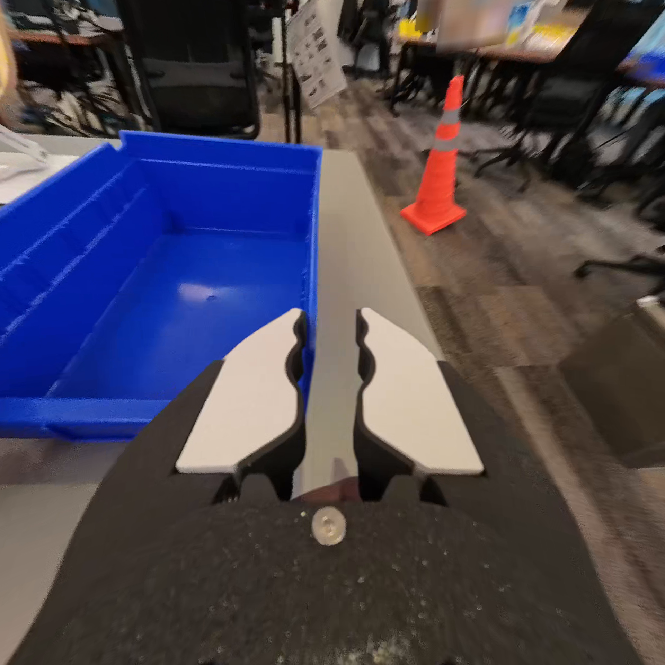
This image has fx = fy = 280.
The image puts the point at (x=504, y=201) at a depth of 217 cm.
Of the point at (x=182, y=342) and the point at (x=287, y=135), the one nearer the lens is the point at (x=182, y=342).
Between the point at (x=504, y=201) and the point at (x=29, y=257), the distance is 269 cm.
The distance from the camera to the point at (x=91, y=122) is 161 cm.
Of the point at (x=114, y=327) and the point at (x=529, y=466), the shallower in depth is the point at (x=529, y=466).
